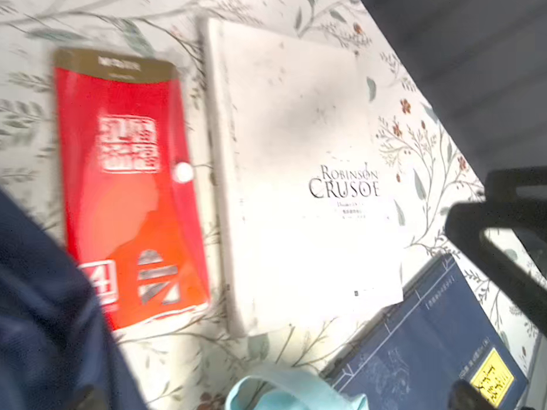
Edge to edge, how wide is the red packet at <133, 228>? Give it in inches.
3.0 in
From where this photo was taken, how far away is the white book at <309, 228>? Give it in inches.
11.8 in
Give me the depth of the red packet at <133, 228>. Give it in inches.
9.4 in
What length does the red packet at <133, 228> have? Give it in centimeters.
16.1 cm
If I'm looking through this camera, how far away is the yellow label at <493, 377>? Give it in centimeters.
36.0 cm
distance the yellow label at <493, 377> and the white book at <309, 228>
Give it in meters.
0.227 m
